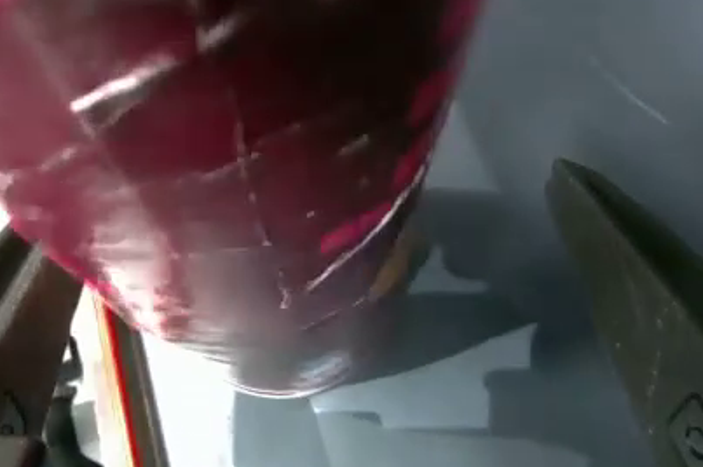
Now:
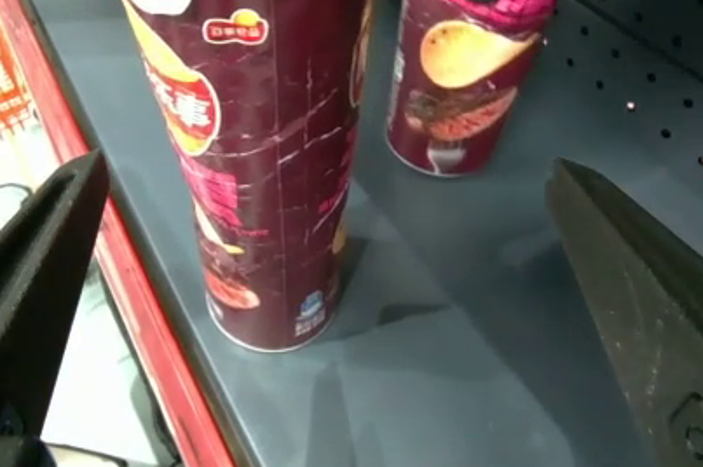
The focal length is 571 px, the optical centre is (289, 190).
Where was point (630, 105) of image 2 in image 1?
out of view
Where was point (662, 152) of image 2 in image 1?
out of view
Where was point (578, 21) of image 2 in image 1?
out of view
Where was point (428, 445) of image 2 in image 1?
out of view
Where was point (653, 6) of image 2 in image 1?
out of view
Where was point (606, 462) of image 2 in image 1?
out of view
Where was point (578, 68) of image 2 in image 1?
out of view
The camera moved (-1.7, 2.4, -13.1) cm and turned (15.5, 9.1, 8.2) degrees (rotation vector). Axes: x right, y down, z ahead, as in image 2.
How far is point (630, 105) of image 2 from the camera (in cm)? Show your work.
Match in image 1: out of view, so can't triangulate
Estimated depth ≈ 35.4 cm
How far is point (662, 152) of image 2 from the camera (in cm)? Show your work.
Match in image 1: out of view, so can't triangulate
Estimated depth ≈ 34.1 cm
